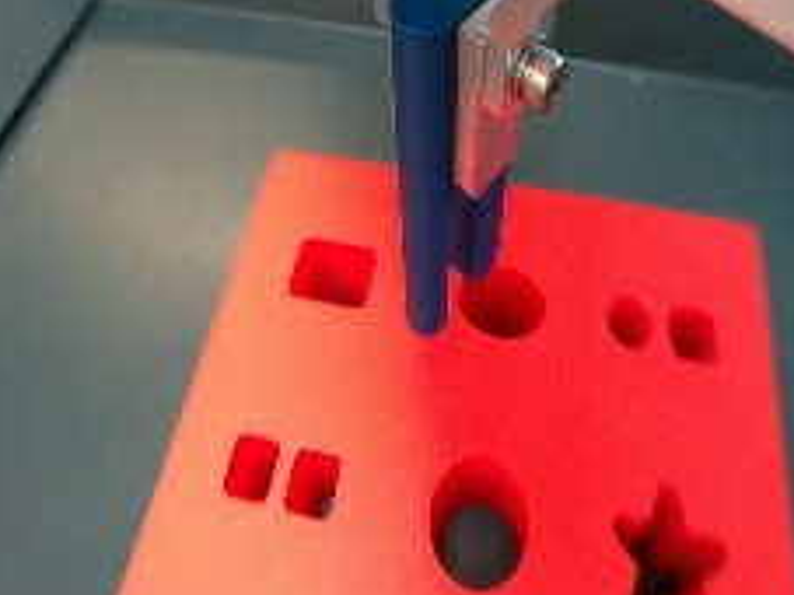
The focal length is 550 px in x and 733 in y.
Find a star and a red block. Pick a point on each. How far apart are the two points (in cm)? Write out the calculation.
Star: pixel (673, 565), depth ≈ 21.2 cm
Red block: pixel (610, 400), depth ≈ 21.2 cm
Gap in the image plane ≈ 5.5 cm
Depth gap = 21.2 − 21.2 = 0.0 cm
Distance = √(gap in the image plane² + depth gap²) = √(5.5² + 0.0²) = 5.5 cm
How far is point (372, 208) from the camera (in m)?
0.258
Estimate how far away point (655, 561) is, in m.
0.220
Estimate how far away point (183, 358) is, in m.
0.285
